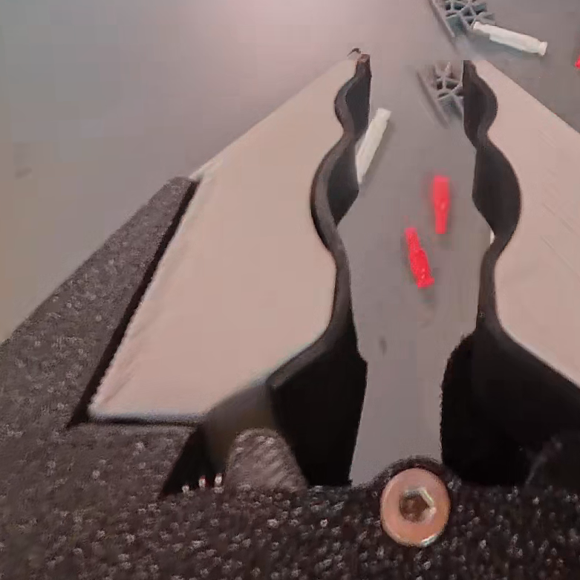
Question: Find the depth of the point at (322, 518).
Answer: I'd say 59 millimetres.

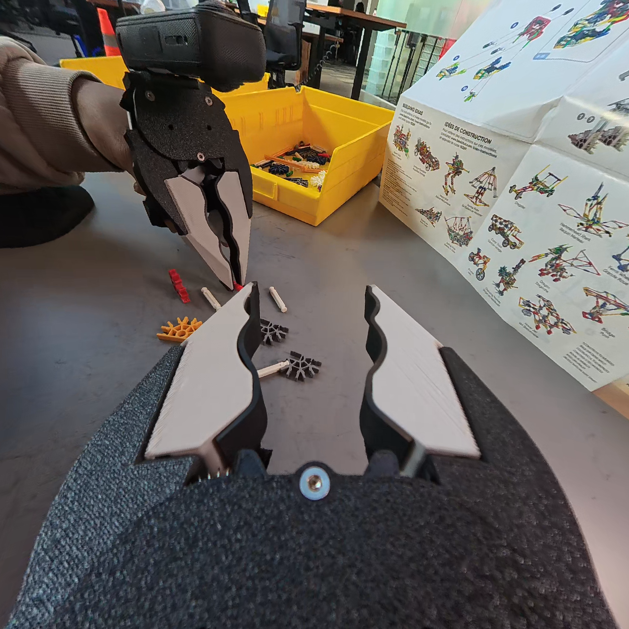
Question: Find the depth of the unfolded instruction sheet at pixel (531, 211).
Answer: I'd say 253 millimetres.

